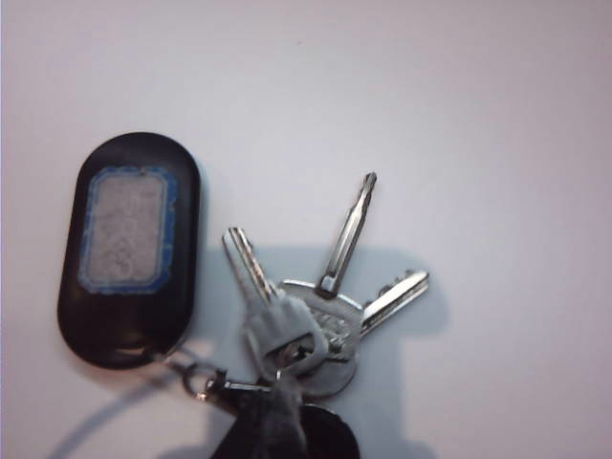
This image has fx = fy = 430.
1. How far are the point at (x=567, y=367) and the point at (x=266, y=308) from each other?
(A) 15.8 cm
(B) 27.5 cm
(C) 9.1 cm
(C) 9.1 cm
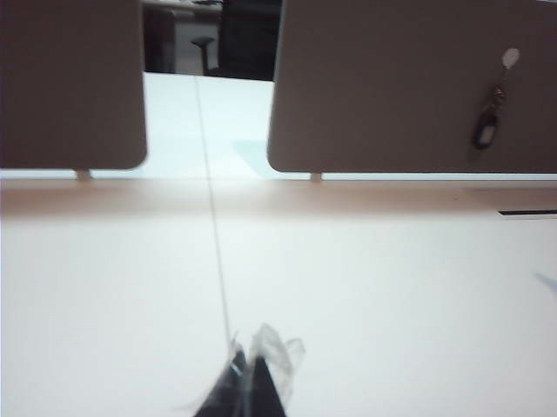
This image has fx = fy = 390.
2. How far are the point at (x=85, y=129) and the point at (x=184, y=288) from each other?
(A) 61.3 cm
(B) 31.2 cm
(B) 31.2 cm
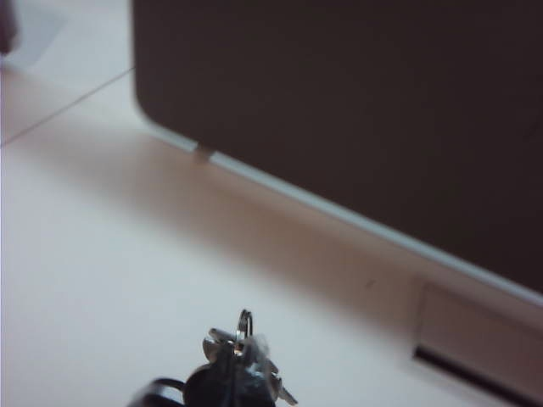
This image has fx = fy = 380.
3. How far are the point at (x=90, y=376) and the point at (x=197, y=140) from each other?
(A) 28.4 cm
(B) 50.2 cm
(A) 28.4 cm
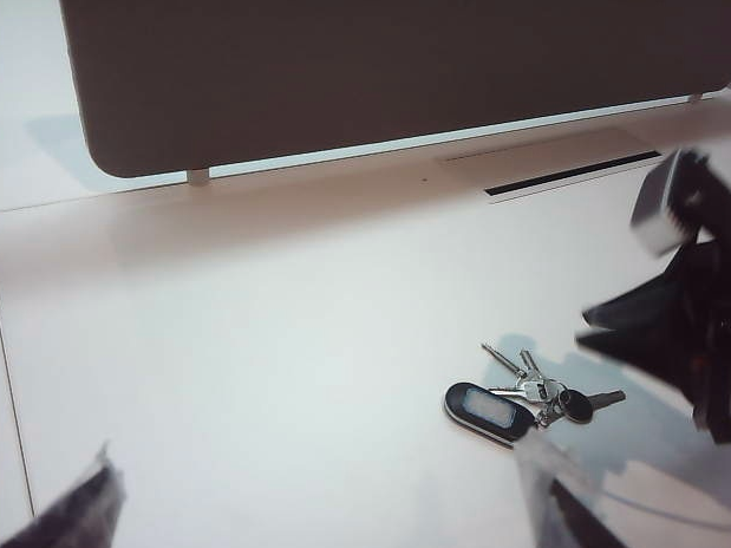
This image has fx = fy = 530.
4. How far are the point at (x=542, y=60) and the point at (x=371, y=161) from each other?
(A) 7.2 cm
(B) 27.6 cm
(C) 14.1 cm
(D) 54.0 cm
(B) 27.6 cm
